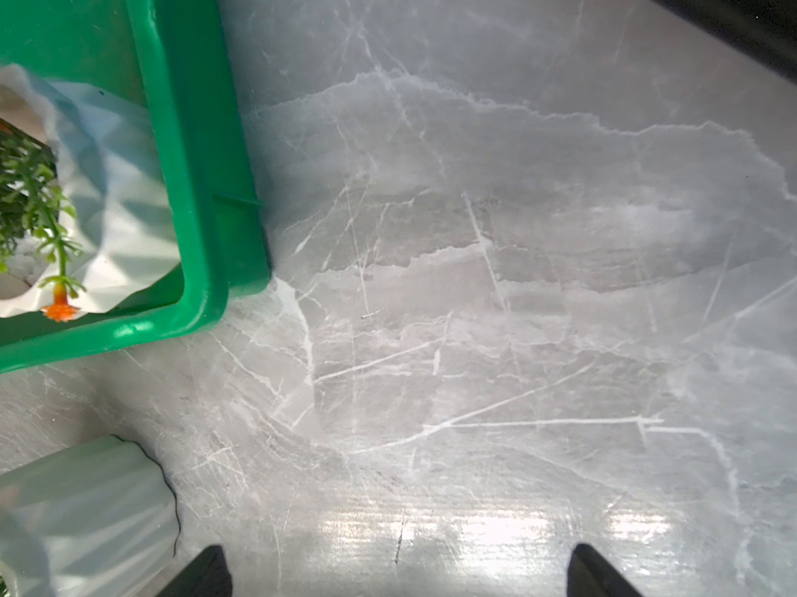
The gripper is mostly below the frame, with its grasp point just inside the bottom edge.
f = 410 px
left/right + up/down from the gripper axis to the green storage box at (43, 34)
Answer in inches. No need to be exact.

left: 8 inches, then up: 5 inches

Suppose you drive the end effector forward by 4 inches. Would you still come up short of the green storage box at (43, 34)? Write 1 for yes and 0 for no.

1

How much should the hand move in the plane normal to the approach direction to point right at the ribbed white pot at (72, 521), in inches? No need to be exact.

left: 6 inches, then down: 3 inches

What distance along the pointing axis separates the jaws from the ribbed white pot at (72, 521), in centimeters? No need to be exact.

8 centimeters

